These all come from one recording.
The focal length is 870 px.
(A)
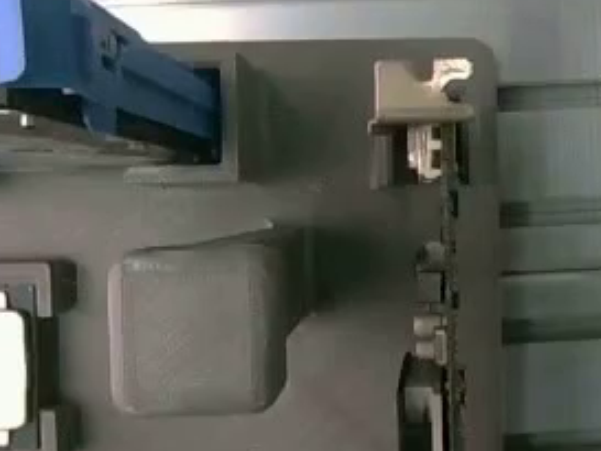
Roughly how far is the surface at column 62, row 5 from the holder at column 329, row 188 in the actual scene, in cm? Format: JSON {"value_cm": 15.4}
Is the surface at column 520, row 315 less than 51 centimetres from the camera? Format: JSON {"value": true}
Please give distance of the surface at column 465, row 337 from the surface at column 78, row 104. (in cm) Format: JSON {"value_cm": 16.4}
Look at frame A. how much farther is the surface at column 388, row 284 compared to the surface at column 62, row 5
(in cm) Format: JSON {"value_cm": 14.4}
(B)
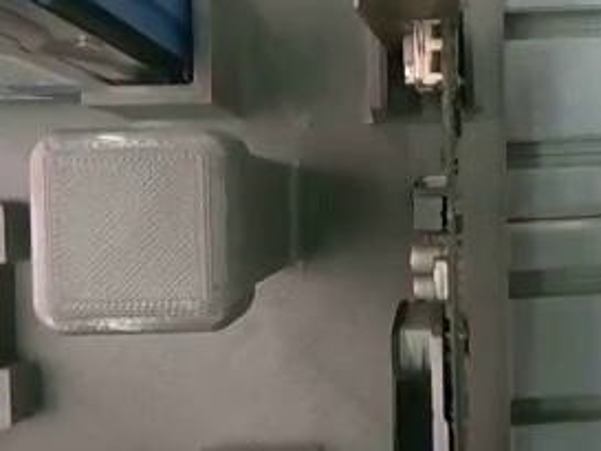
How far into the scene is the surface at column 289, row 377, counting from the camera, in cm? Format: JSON {"value_cm": 26.5}
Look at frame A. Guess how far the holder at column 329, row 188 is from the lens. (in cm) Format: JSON {"value_cm": 29.0}
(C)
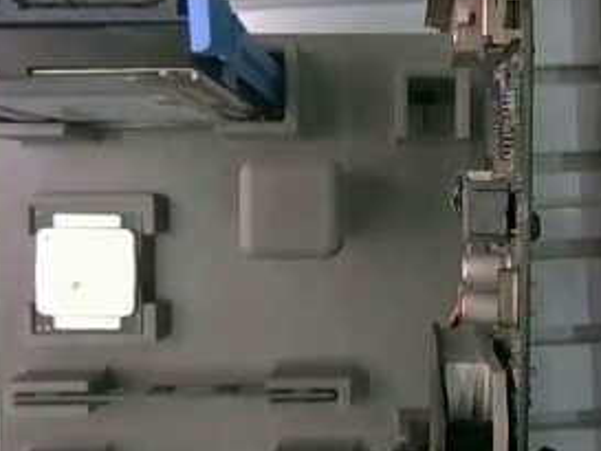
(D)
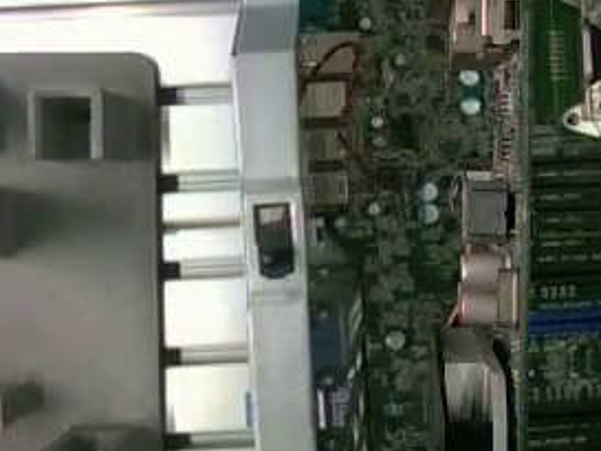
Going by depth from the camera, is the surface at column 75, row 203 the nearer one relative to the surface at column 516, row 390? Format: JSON {"value": false}
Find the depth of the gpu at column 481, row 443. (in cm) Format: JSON {"value_cm": 13.7}
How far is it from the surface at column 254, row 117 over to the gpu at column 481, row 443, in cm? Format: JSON {"value_cm": 12.1}
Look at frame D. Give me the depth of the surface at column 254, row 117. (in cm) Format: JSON {"value_cm": 23.3}
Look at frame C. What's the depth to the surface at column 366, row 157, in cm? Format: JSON {"value_cm": 39.3}
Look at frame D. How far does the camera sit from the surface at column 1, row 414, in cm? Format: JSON {"value_cm": 39.3}
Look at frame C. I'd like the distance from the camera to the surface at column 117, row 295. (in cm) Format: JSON {"value_cm": 39.3}
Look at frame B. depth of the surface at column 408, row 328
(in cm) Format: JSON {"value_cm": 18.8}
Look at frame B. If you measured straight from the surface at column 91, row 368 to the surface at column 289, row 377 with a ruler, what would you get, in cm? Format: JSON {"value_cm": 5.9}
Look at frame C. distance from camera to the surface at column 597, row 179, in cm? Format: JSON {"value_cm": 38.4}
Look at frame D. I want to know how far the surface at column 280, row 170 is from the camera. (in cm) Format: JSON {"value_cm": 23.2}
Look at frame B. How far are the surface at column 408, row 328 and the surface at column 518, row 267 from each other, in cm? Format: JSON {"value_cm": 8.5}
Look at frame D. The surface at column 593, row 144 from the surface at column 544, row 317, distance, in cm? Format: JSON {"value_cm": 7.9}
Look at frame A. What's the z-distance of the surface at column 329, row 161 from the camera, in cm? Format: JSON {"value_cm": 29.0}
